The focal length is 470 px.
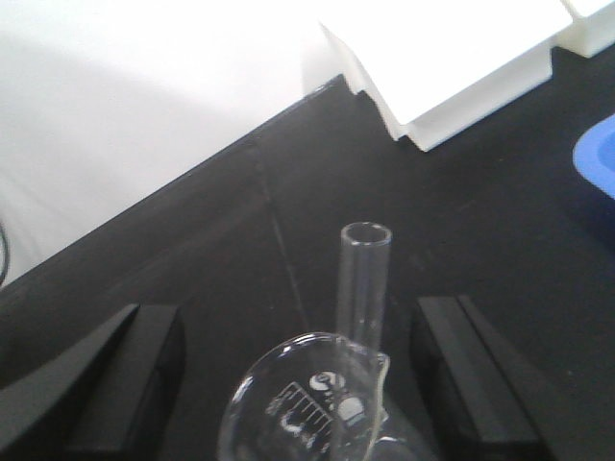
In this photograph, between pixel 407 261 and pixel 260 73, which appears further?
pixel 260 73

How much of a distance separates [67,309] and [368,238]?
536mm

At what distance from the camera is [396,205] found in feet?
1.37

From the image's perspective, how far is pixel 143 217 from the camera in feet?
2.20

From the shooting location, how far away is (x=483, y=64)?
389mm

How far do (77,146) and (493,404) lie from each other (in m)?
0.66

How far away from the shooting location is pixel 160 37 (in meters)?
0.59

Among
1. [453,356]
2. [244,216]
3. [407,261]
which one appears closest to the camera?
[453,356]

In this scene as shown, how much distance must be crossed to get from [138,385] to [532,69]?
43.3 centimetres

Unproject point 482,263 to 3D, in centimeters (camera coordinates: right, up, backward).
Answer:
(12.5, -3.8, -32.9)

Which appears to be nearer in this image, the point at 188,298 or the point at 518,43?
the point at 518,43

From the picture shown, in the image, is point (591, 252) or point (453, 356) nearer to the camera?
point (453, 356)

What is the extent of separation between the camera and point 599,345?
25.7 cm

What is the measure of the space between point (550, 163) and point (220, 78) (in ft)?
1.39

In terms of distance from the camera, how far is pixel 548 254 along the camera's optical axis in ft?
1.01

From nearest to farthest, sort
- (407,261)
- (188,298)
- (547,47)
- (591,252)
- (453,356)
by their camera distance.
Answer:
(453,356)
(591,252)
(407,261)
(547,47)
(188,298)

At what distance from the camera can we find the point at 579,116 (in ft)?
1.25

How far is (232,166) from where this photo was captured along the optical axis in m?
0.64

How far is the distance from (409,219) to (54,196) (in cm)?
51.4

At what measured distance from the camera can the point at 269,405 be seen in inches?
9.29

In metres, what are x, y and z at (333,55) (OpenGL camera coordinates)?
(0.045, 0.208, -0.647)

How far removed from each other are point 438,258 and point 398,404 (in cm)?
11.3

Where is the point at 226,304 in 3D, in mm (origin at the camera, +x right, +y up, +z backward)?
(-69, -90, -440)
